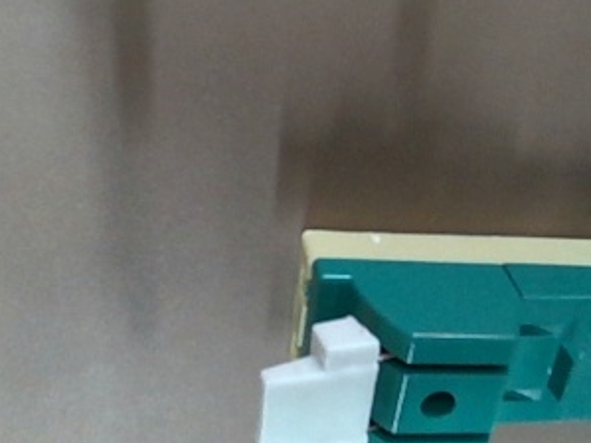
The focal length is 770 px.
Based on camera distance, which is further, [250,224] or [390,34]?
[250,224]

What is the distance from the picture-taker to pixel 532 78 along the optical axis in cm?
19.7

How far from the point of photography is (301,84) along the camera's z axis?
0.191m

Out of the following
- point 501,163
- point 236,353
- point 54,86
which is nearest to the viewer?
point 54,86

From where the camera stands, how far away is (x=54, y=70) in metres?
0.183

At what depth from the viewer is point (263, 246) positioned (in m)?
0.212

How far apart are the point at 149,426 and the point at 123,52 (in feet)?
0.387

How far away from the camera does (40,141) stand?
0.191 meters

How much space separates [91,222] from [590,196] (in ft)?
0.452

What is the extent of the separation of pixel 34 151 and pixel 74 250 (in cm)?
3.0

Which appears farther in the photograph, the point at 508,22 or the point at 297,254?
the point at 297,254

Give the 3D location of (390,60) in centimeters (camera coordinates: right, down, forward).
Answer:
(2.4, -4.0, 19.1)

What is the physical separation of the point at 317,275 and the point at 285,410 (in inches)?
1.41

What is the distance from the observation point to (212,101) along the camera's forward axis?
0.191 meters

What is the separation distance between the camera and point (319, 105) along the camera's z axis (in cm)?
19.4

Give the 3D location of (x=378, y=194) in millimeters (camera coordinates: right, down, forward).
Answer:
(23, -7, 208)

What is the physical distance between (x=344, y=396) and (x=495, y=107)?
85 mm

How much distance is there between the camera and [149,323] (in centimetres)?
22.0

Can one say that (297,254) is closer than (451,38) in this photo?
No

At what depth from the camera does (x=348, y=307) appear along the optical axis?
19.4 cm

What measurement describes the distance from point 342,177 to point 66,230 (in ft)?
0.246

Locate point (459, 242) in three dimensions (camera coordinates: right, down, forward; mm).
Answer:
(46, 6, 214)

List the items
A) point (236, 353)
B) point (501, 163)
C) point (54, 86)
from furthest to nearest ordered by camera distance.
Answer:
point (236, 353) → point (501, 163) → point (54, 86)
